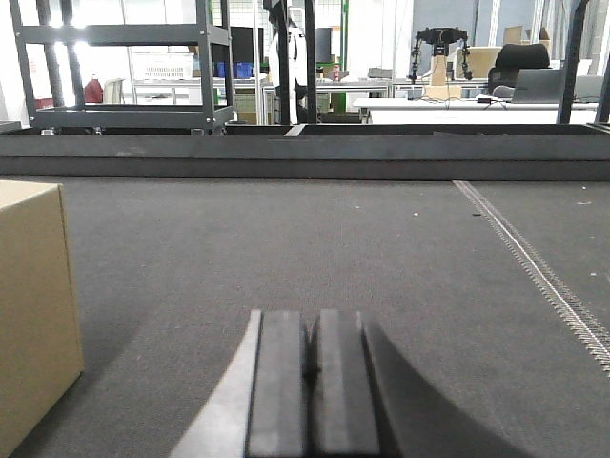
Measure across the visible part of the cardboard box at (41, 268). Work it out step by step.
True size ≈ 16.0 cm
Endpoints: (41, 183), (41, 419)
Apparent size = 419 - 183 = 236 px
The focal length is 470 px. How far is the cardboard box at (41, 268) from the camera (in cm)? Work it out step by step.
Distance = focal length · true size / apparent size = 470 · 16.0 / 236 = 31.9 cm
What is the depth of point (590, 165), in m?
0.925
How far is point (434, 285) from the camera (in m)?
0.513
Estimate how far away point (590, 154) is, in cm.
91.7
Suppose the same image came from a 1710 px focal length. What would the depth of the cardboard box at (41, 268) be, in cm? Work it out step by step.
Distance = focal length · true size / apparent size = 1710 · 16.0 / 236 = 115.9 cm
